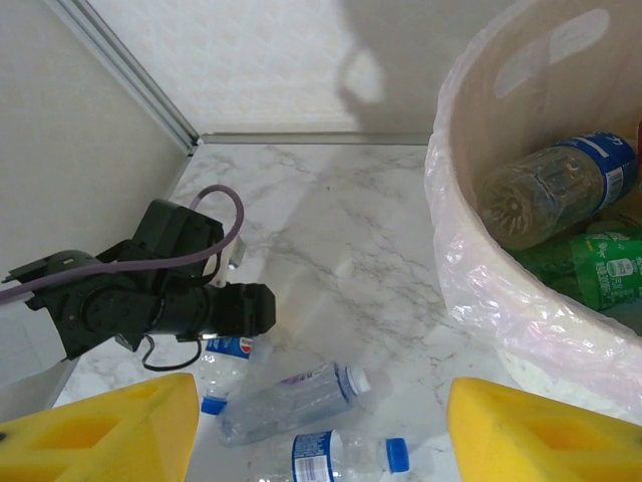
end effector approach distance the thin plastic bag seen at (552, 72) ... 25 centimeters
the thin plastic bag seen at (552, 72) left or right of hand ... right
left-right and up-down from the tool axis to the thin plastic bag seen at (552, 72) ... 17 centimeters right / 7 centimeters up
